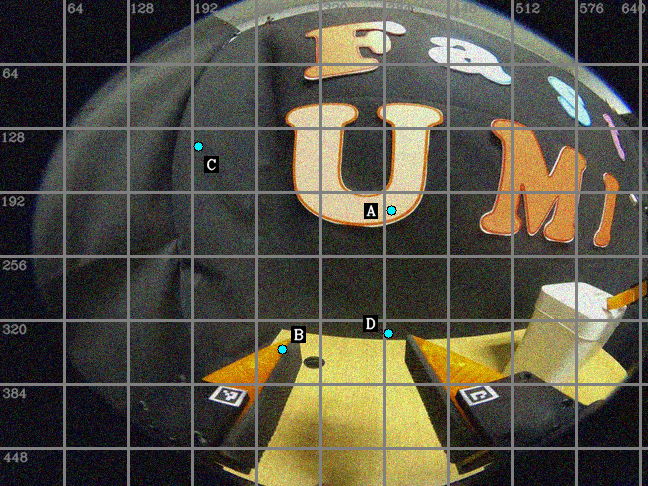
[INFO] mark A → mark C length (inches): 18.0
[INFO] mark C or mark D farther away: mark D
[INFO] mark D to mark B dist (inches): 22.1
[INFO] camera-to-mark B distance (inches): 5.1
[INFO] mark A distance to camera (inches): 17.7
